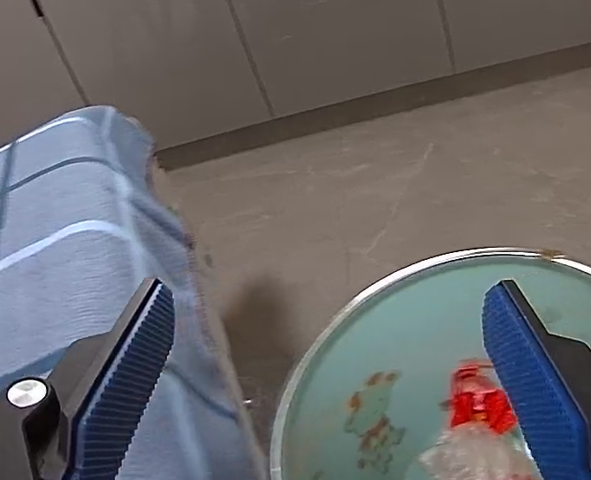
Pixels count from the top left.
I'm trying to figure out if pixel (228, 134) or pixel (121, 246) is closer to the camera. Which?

pixel (121, 246)

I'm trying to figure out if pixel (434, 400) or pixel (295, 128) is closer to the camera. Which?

pixel (434, 400)

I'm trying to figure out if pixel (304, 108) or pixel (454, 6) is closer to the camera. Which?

pixel (454, 6)

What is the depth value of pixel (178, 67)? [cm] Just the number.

111.8

